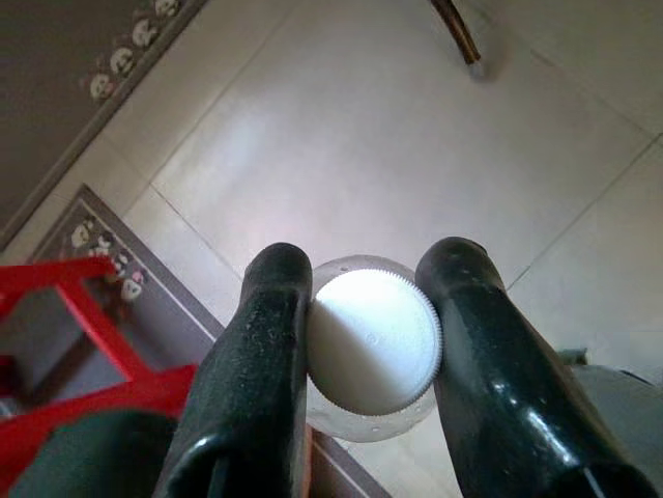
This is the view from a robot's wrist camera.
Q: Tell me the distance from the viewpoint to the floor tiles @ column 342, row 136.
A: 706mm.
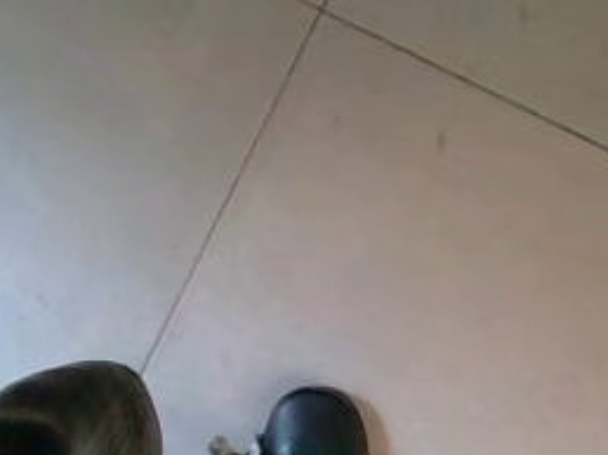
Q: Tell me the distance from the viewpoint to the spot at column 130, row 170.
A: 665mm.
